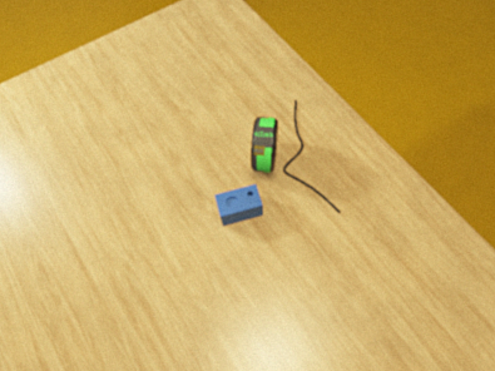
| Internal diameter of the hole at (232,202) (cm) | 1.8 centimeters |
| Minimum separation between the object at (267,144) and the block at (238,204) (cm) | 2.4 centimeters |
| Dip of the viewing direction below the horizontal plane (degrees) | 63 deg |
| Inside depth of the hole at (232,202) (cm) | 0.4 centimeters |
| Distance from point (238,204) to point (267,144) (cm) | 9.7 centimeters |
